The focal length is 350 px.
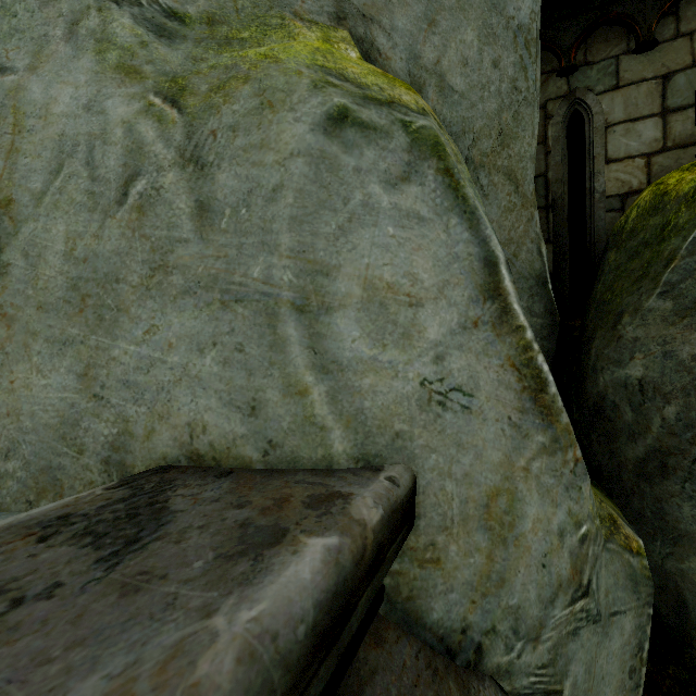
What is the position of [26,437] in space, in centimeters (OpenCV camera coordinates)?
(-102, 28, 110)

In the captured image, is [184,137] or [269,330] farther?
[184,137]

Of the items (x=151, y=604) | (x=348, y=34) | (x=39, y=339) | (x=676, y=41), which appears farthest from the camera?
(x=676, y=41)

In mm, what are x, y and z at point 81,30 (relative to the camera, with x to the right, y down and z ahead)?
(-994, -1180, 1296)

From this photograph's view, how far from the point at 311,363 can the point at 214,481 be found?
41cm

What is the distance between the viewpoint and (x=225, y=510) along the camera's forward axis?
0.75 m

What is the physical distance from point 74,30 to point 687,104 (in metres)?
4.00

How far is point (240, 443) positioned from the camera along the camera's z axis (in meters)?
1.02

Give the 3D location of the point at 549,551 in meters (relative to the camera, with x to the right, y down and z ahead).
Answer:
(0.65, 0.66, 1.12)

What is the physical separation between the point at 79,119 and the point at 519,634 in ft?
7.31

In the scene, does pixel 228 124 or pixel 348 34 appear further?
pixel 348 34

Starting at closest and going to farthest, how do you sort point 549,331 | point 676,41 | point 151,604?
point 151,604 < point 549,331 < point 676,41

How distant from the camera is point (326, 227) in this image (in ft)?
3.64

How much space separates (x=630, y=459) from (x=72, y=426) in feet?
8.29

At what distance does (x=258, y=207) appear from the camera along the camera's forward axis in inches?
44.4

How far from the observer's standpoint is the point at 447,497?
3.42 ft

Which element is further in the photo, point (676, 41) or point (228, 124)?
point (676, 41)

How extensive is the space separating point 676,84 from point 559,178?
3.21 ft

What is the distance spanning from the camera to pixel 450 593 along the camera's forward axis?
3.25 feet

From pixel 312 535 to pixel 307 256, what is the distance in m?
0.78

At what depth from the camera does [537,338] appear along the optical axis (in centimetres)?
237

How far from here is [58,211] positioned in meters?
1.19

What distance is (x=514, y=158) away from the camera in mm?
2062
